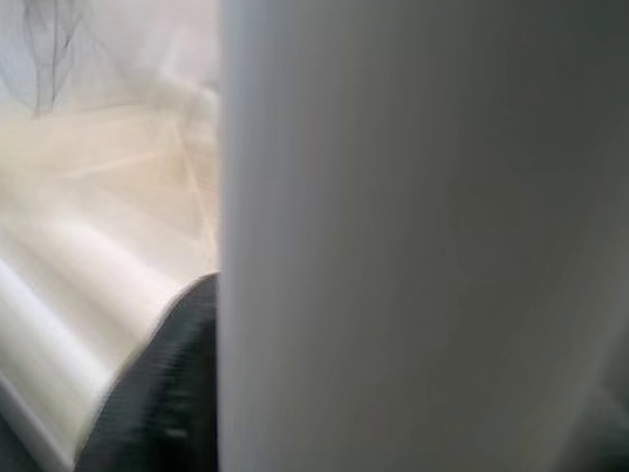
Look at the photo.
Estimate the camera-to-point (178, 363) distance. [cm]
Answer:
6.4 cm.
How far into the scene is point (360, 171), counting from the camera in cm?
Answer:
4.9 cm.
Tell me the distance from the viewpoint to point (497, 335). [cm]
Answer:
5.5 cm.
